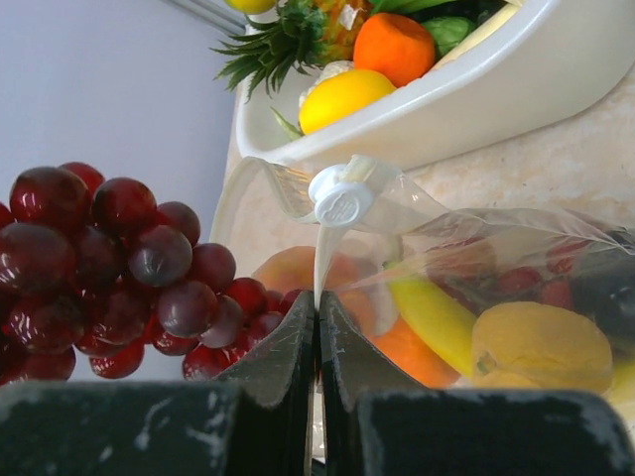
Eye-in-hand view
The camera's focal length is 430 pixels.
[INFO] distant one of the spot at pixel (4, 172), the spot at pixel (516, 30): spot at pixel (4, 172)
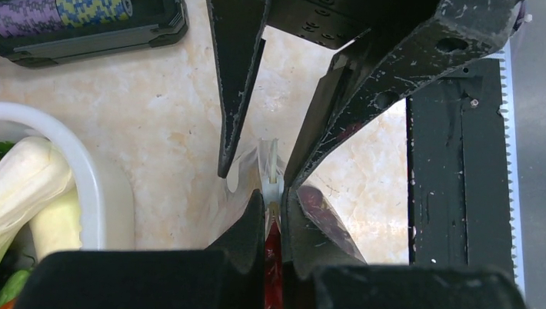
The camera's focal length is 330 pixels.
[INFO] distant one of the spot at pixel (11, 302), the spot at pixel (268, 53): spot at pixel (268, 53)
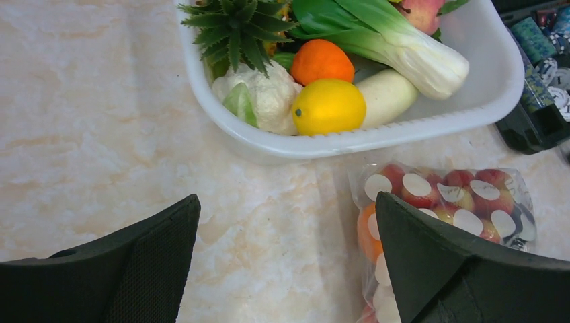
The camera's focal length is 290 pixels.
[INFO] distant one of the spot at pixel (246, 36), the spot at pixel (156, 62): spot at pixel (156, 62)
